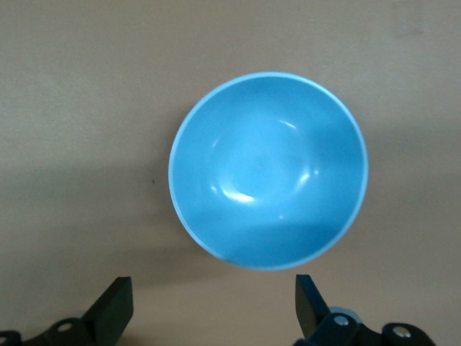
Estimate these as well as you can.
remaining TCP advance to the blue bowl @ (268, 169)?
That'd be 7.8cm.
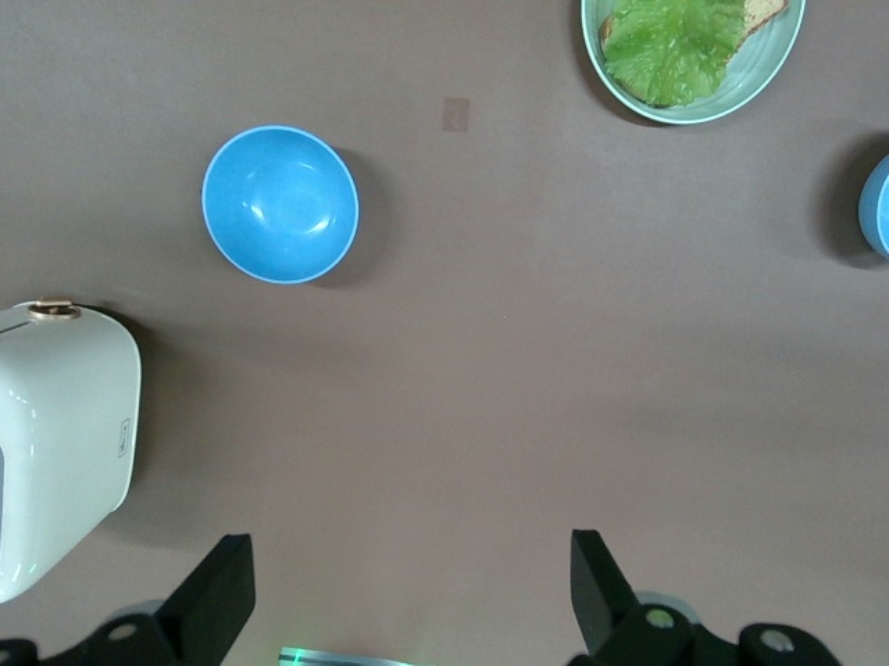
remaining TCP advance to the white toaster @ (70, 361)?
That'd be 29.2cm.
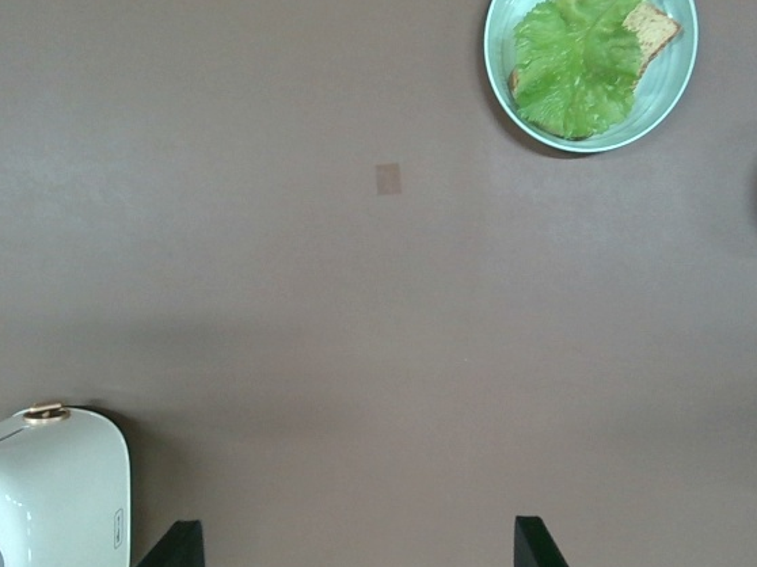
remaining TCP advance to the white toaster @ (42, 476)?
That'd be 27.4cm.
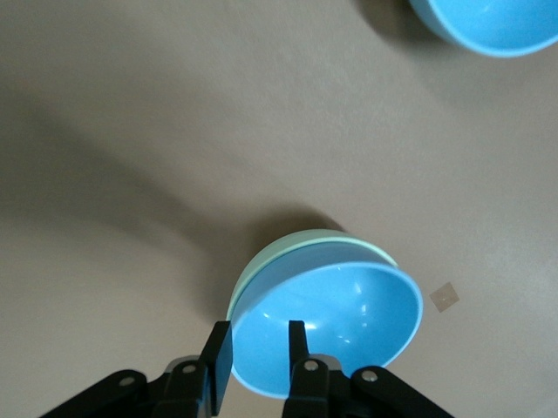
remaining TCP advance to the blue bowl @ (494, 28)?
That'd be 5.4cm.
